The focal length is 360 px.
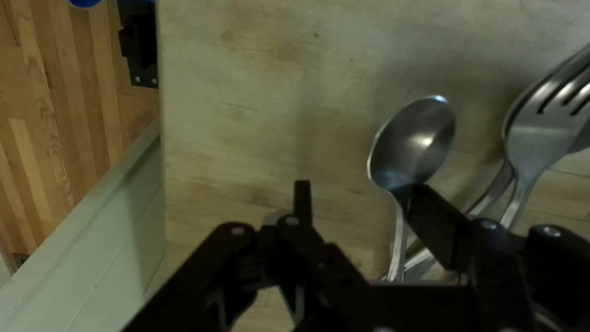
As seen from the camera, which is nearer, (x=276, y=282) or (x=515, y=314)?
(x=515, y=314)

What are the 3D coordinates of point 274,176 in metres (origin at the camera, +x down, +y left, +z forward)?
(0.005, 0.010, 0.171)

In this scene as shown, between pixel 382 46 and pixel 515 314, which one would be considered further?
pixel 382 46

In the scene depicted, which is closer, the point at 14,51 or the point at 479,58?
the point at 479,58

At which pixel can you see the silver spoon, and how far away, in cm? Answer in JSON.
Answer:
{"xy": [411, 144], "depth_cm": 14.8}

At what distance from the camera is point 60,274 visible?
0.600 m

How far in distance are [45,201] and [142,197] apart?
95.3cm

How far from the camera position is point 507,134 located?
0.140 metres

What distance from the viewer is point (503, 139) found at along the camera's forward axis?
143 millimetres

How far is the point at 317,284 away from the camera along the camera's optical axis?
0.087 m

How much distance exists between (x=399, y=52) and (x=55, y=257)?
688 mm

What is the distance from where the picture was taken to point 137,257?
26.10 inches

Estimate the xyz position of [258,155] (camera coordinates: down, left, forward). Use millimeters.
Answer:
(-5, 17, 165)

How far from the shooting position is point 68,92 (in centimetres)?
115.4

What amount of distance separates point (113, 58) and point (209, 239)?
3.760 ft

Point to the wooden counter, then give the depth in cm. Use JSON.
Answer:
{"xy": [254, 76], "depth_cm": 14.3}

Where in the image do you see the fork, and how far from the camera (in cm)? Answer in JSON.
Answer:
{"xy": [535, 144], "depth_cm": 14.0}

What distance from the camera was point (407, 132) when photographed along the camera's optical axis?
14.6 cm

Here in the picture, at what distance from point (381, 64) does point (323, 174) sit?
0.057m

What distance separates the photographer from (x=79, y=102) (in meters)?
1.172
